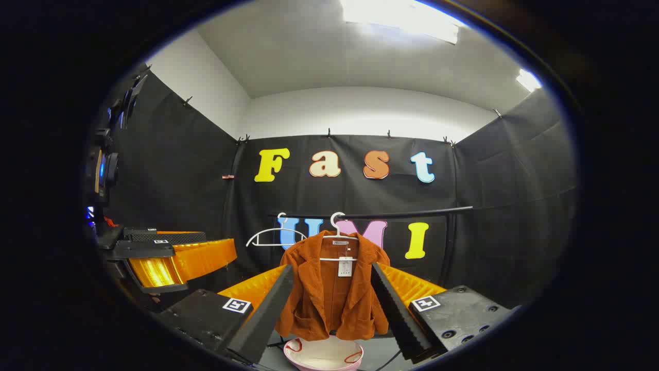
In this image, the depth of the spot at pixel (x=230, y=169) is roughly 119.7cm.
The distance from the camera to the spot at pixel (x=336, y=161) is 120.7cm.
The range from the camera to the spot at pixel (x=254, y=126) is 175.5cm.
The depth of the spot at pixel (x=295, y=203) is 113.1cm.
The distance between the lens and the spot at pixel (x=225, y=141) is 112.6cm.
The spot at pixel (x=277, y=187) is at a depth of 116.8cm.
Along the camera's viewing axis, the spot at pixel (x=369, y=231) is 102.9cm out.
